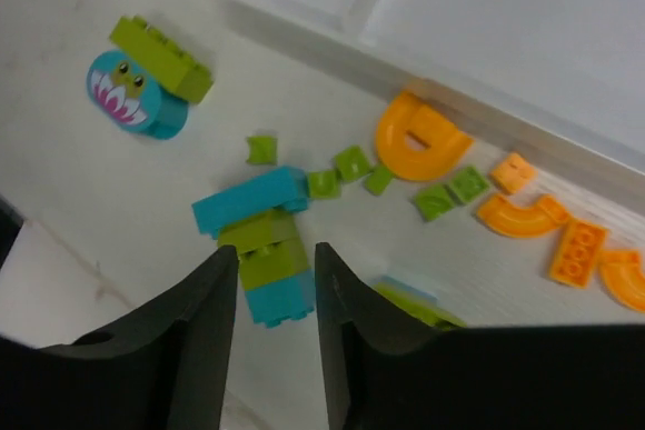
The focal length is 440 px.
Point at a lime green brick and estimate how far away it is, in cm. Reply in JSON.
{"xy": [184, 77], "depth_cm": 26.1}
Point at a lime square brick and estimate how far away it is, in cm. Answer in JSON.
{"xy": [351, 162], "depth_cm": 25.1}
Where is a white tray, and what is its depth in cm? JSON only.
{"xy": [523, 18], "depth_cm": 22.7}
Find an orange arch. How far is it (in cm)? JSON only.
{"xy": [515, 221], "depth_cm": 22.3}
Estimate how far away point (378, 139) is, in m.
0.246
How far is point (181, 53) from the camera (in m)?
0.271
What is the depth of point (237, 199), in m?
0.246
